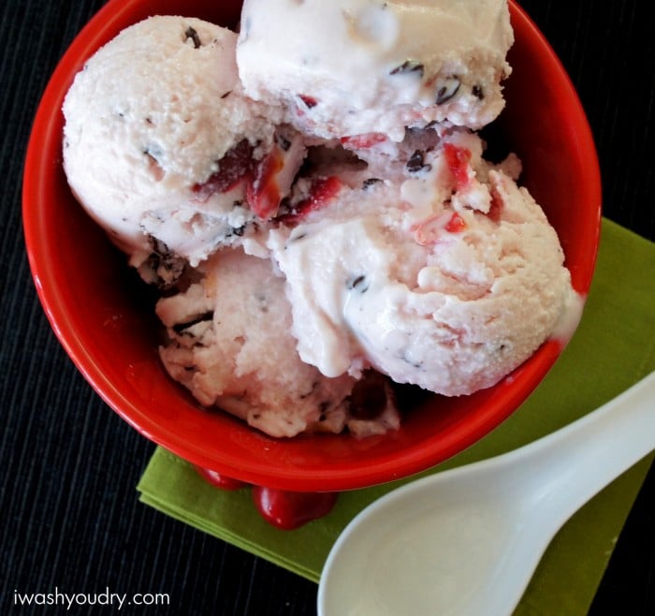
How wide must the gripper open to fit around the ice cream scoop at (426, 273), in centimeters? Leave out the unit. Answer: 5.6
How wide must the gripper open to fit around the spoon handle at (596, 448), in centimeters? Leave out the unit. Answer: 1.7
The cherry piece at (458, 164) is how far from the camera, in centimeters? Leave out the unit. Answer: 23.6
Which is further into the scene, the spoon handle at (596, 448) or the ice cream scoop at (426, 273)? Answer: spoon handle
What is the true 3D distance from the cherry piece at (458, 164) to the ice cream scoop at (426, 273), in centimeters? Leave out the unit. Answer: 2.6
